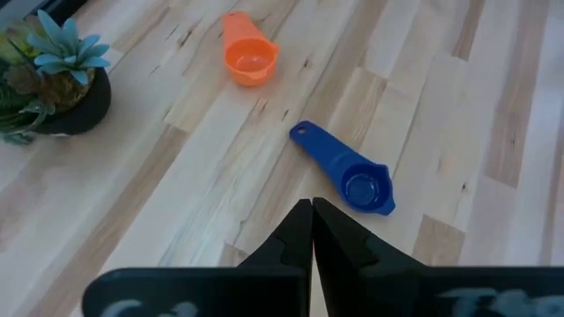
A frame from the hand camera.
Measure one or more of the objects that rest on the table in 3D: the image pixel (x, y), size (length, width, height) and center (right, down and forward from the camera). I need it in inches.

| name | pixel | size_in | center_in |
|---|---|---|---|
| orange measuring scoop | [250, 57] | [4.4, 2.4, 1.1] | [-1.5, -5.4, 13.9] |

